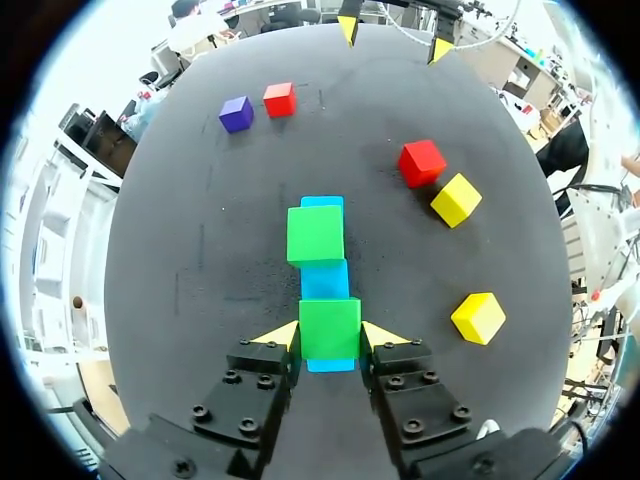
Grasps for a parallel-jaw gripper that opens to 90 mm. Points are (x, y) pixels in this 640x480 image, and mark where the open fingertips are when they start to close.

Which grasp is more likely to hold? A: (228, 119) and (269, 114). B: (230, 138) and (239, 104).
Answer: B

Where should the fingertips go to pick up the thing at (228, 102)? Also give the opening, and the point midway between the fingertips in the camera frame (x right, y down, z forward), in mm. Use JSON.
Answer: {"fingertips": [[219, 132], [259, 107]], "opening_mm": 58, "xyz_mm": [-110, -153, 207]}

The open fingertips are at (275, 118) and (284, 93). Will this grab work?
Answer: Yes

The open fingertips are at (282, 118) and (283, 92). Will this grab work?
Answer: Yes

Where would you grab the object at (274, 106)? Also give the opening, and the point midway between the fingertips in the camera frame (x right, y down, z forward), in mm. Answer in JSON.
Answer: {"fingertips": [[261, 108], [303, 102]], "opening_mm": 53, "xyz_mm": [-57, -168, 209]}

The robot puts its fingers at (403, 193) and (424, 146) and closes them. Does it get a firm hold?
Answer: Yes

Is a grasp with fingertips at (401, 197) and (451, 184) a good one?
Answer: No

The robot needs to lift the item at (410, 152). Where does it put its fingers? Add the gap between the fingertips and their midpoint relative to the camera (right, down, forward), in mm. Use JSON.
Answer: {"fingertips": [[399, 150], [418, 193]], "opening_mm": 49, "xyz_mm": [74, -69, 178]}

